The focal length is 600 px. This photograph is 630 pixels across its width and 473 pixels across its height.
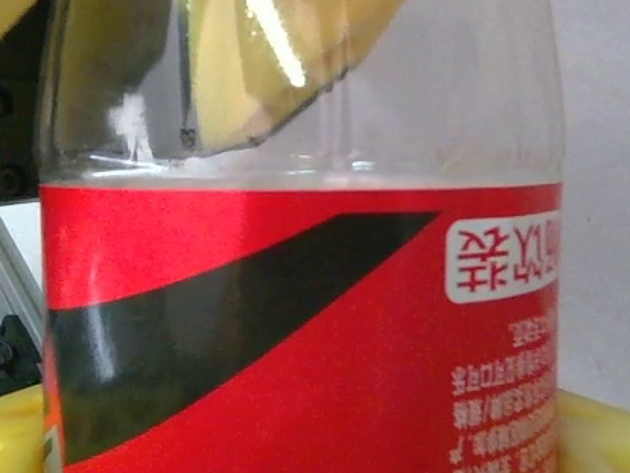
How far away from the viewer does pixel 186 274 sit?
56 millimetres

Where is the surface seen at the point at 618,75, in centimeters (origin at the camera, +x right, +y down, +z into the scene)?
(12.4, -6.6, 24.3)

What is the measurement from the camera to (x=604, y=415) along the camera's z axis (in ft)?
0.266

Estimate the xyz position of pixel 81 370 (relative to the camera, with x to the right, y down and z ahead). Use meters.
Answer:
(-0.024, 0.014, 0.061)

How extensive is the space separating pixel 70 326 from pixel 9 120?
0.065m

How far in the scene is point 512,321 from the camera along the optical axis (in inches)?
2.41

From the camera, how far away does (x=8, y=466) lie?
6.6 centimetres

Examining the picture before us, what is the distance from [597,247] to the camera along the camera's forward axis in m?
0.244

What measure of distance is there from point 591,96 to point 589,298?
8.3 centimetres

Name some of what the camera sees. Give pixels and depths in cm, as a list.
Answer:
- red-labelled bottle (303, 350): 5.5 cm

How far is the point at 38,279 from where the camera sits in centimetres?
54.0

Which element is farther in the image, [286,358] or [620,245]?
[620,245]

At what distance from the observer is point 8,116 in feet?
0.356

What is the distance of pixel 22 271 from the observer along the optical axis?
1.843ft

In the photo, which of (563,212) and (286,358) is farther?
(563,212)

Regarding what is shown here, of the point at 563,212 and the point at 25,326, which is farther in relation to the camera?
the point at 25,326

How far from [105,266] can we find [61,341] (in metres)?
0.011
